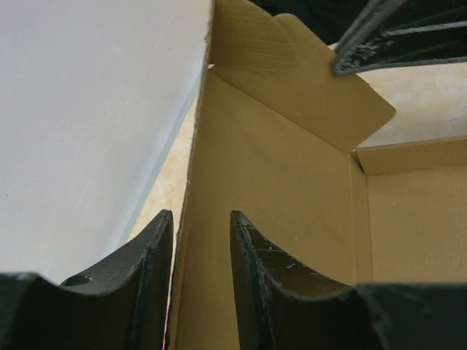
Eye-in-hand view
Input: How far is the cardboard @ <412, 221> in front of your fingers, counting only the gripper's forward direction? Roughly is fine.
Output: 8 cm
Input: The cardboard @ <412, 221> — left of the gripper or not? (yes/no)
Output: no
